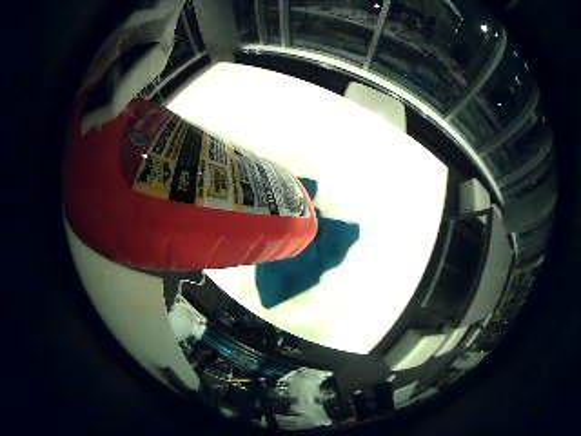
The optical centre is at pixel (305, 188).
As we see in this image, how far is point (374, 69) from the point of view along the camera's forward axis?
1.50m

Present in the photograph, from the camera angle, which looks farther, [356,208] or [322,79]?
[322,79]

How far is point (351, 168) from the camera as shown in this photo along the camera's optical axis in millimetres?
497

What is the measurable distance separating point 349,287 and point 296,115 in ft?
2.28

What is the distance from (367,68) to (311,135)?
184.0cm

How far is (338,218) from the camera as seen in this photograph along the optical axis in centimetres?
42.9

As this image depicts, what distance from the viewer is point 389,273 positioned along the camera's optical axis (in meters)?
0.36

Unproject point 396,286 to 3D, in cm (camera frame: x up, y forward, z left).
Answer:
(-36.7, 34.6, -30.3)

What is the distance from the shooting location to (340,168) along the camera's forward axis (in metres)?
0.49

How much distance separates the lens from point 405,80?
160.7 centimetres

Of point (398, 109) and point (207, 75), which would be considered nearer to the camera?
point (207, 75)

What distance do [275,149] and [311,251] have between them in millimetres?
375

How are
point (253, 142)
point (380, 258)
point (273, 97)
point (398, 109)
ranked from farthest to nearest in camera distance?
1. point (398, 109)
2. point (273, 97)
3. point (253, 142)
4. point (380, 258)

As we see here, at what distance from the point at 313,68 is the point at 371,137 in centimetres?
171.8

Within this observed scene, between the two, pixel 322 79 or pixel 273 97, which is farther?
pixel 322 79

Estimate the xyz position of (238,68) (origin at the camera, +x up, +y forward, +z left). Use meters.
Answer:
(0.849, 0.751, 0.536)

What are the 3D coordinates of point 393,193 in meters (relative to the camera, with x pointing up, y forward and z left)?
(-0.046, 0.468, -0.315)

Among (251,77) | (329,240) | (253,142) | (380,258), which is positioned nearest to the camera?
(329,240)

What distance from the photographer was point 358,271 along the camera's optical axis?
0.37 meters

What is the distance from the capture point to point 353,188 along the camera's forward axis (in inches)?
18.48

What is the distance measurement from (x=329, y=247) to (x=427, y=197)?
1.618ft

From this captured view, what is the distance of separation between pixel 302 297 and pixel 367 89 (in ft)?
5.55

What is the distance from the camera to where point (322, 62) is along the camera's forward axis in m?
1.40
